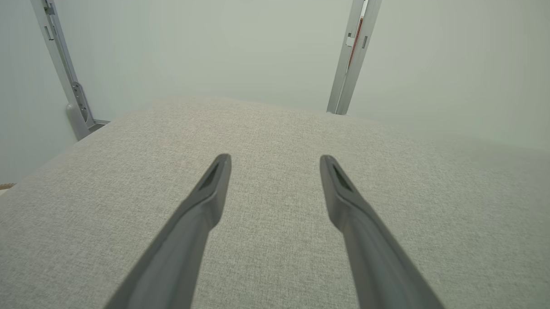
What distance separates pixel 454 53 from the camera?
2.190 ft

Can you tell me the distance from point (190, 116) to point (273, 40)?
0.460 m

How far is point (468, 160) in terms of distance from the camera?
0.363m

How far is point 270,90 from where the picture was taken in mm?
804

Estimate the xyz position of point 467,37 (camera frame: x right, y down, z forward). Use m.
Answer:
(0.580, -0.354, 0.641)

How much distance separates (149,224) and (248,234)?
0.324 feet

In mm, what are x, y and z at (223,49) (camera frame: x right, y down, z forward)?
(-174, -364, 740)

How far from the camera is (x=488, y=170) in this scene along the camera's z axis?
0.344 meters

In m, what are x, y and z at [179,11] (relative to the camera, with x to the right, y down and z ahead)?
(-0.309, -0.468, 0.686)

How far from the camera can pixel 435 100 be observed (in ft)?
2.474

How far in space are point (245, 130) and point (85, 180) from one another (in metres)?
0.226

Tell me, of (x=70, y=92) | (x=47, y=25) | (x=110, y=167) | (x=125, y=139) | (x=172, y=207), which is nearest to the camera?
(x=172, y=207)

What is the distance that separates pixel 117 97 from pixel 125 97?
3.6cm

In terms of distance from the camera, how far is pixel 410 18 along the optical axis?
63.3 centimetres

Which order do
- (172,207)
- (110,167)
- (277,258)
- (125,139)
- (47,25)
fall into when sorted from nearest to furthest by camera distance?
(277,258)
(172,207)
(110,167)
(125,139)
(47,25)

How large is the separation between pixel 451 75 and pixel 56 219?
0.991 meters

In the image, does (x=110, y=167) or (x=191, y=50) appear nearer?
(x=110, y=167)

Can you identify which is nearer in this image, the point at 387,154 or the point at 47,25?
the point at 387,154

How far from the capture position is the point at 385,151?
354 millimetres

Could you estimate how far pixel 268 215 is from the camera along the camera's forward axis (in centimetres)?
23.3

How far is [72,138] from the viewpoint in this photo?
67.0 centimetres

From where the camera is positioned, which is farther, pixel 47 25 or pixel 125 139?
pixel 47 25

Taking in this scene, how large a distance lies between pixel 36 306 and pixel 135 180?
0.452ft
